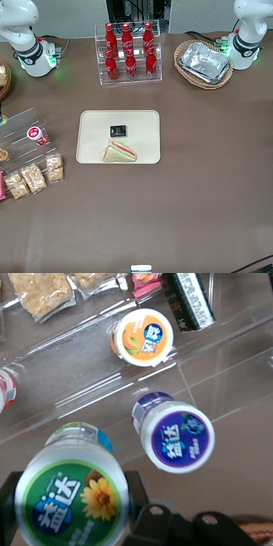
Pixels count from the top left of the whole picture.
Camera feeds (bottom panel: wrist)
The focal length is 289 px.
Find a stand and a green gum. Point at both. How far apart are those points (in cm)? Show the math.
Stand: pixel (78, 398), depth ≈ 44.6 cm
Green gum: pixel (71, 504), depth ≈ 13.2 cm
Offset across the image ≈ 3.6 cm
Depth offset = 44.6 - 13.2 = 31.4 cm
Straight-line distance = √(offset across the image² + depth offset²) = √(3.6² + 31.4²) = 31.6 cm
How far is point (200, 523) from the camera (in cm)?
9.8
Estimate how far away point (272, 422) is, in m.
0.459
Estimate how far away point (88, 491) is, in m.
0.132
